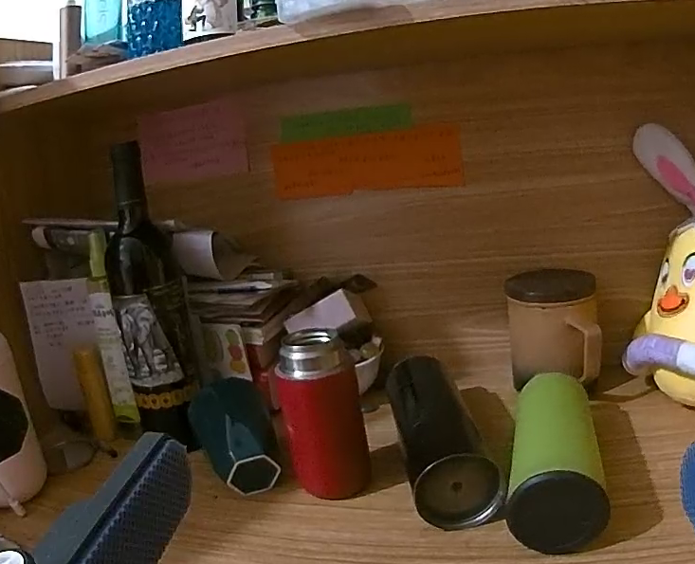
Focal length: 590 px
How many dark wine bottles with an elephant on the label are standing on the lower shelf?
There is one such bottle on the lower shelf.
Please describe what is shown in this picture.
The picture shows a wooden shelf holding an assortment of drink containers, stacked papers and a yellow toy, with colored paper notes attached to the back panel.
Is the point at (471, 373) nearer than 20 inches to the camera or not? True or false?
false
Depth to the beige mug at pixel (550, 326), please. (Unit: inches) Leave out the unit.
20.2
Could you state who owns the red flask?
The owner of the red flask cannot be determined from the photo.
